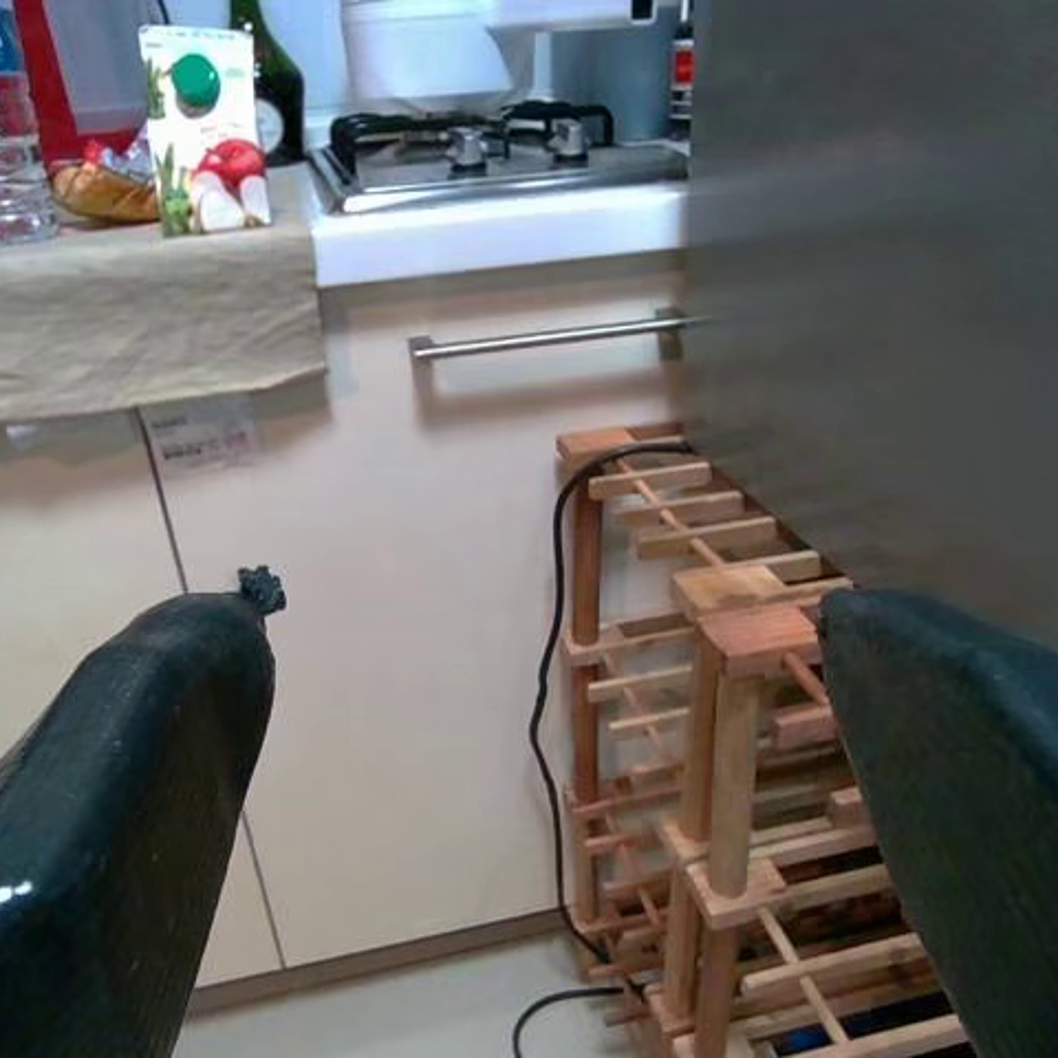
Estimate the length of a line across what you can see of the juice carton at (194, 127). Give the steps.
Actual size ≈ 6.4 cm
Endpoints: (149, 132), (257, 122)
Apparent size = √((257 - 149)² + (132 - 122)²) = 108 px
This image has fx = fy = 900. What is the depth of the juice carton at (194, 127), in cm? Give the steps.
Depth = focal length · actual size / apparent size = 900 · 6.4 / 108 = 53.3 cm
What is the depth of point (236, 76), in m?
0.537
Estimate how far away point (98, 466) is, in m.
0.602
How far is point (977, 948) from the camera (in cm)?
7.3
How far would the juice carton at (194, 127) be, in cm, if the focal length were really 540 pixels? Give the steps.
Depth = focal length · actual size / apparent size = 540 · 6.4 / 108 = 32.0 cm
